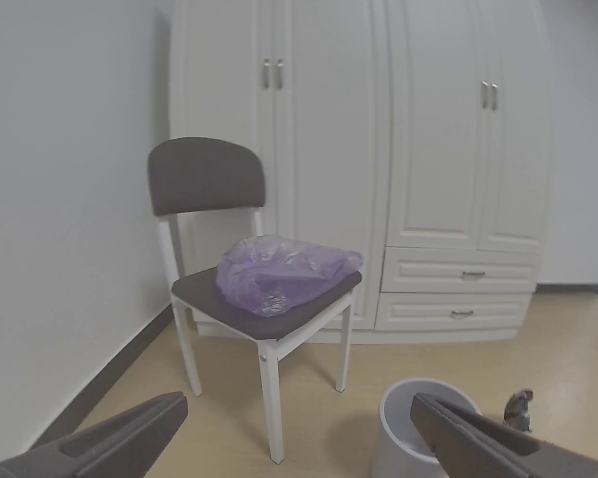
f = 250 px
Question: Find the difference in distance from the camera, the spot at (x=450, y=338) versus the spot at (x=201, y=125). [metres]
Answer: I'd say 0.133m.

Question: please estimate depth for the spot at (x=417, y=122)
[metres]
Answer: 0.798m.

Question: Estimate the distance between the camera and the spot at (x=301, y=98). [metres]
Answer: Roughly 0.805m from the viewpoint.

